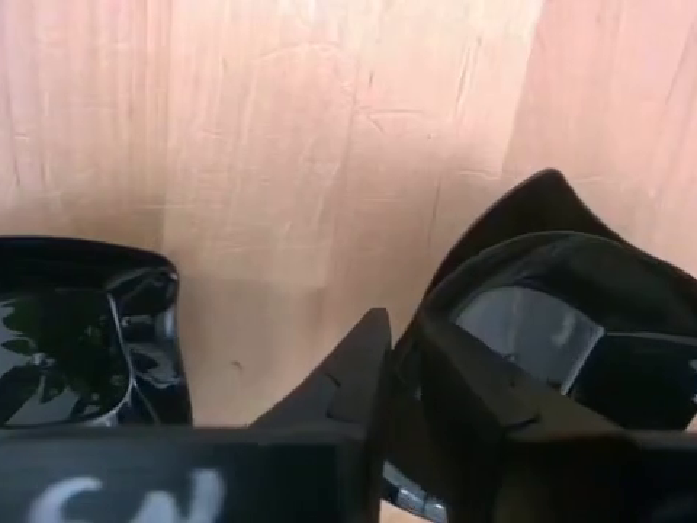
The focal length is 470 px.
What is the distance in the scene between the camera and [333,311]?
147 millimetres

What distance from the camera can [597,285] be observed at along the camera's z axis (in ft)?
0.409

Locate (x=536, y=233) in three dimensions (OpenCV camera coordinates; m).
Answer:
(0.050, -0.008, 0.124)

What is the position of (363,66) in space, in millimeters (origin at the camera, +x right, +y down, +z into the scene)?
(4, -52, 125)

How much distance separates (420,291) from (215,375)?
70mm

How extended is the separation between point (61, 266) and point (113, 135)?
3.6cm

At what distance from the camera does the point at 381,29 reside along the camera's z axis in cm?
12.3

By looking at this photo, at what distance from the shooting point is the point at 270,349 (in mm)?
149

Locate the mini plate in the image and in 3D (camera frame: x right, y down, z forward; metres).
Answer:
(574, 327), at (0.060, 0.018, 0.124)

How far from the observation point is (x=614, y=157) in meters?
0.142

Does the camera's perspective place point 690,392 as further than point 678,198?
No

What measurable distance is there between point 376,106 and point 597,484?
4.27 inches

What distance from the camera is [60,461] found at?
0.116 ft

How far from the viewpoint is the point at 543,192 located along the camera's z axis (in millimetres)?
135

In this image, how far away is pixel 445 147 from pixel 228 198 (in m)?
0.063

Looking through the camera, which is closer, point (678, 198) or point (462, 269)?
point (462, 269)

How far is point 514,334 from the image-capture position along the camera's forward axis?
12.4cm
